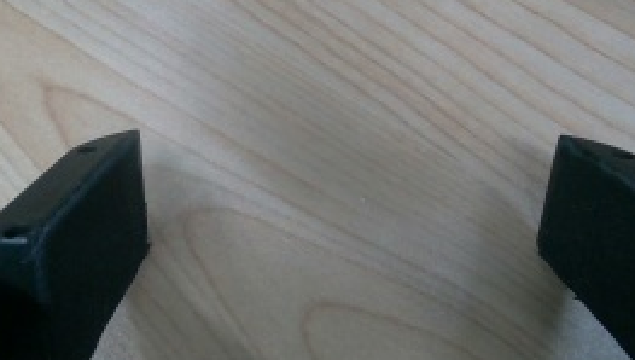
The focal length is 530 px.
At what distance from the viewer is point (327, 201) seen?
10.7cm

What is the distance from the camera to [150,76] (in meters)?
0.12

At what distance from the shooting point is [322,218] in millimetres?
106

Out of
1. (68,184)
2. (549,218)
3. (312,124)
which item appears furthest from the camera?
(312,124)

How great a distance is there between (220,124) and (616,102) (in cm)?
8.9

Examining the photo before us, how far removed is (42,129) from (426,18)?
0.09m

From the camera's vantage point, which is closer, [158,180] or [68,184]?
[68,184]

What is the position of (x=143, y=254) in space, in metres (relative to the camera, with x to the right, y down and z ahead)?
(-0.033, 0.014, 0.100)

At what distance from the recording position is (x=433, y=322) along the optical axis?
9.9 centimetres

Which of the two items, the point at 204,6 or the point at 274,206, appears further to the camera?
the point at 204,6

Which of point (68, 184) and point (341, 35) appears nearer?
point (68, 184)

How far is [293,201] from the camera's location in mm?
107

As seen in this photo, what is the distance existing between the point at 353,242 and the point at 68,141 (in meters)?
0.06

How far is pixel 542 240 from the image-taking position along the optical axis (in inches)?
4.12

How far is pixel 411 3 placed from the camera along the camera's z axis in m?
0.13

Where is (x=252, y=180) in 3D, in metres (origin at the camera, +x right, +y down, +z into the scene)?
(-0.014, 0.000, 0.109)

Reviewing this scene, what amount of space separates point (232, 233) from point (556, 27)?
92 mm

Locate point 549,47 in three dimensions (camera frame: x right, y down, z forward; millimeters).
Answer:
(55, -32, 126)

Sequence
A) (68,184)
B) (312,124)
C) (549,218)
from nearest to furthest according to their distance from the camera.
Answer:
1. (68,184)
2. (549,218)
3. (312,124)

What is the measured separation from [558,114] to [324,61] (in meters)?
0.05

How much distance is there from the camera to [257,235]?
104 millimetres

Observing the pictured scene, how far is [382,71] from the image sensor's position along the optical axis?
0.397ft

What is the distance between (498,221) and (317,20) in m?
0.06
